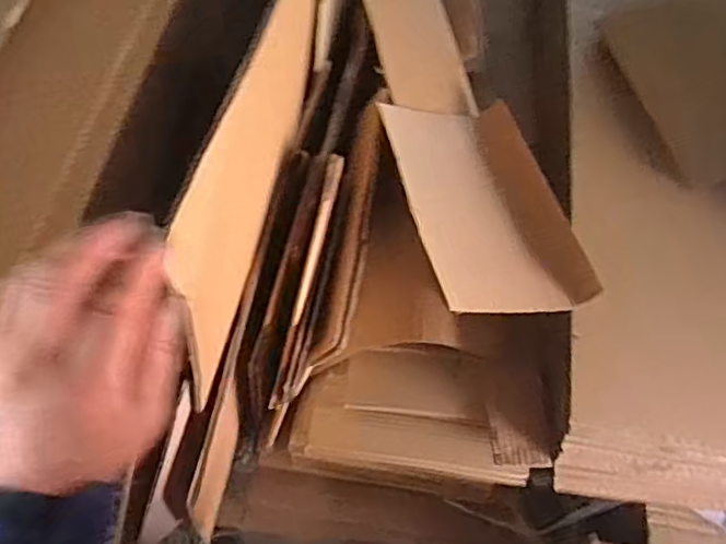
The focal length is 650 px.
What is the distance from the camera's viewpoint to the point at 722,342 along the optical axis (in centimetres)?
92.9

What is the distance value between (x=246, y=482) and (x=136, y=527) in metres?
0.410

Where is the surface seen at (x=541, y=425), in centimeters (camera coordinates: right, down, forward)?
(22.6, 19.4, 82.1)

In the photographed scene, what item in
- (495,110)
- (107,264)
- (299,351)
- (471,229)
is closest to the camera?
(107,264)

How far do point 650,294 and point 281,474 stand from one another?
63.3cm

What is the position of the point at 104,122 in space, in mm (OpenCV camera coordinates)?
(-189, -109, 474)

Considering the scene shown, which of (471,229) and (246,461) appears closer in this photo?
(471,229)

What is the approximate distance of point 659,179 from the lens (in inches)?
37.34

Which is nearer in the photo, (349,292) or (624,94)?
(349,292)

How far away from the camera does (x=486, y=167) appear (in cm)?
92.9

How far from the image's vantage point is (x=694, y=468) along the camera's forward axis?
0.783m

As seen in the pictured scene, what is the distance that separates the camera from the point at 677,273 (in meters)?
0.958

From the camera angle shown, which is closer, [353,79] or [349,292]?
[349,292]

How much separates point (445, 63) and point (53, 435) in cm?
85.3

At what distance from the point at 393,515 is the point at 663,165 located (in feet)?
2.158

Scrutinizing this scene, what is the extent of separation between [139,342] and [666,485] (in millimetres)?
728

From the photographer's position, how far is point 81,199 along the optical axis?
44.1cm

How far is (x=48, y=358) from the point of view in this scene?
0.286 metres

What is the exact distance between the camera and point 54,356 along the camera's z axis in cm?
28.6

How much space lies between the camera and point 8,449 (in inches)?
12.05

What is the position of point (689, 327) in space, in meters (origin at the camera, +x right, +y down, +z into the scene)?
(0.488, 0.083, 0.970)

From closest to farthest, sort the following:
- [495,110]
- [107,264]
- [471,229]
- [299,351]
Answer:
1. [107,264]
2. [299,351]
3. [471,229]
4. [495,110]

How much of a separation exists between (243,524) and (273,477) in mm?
104
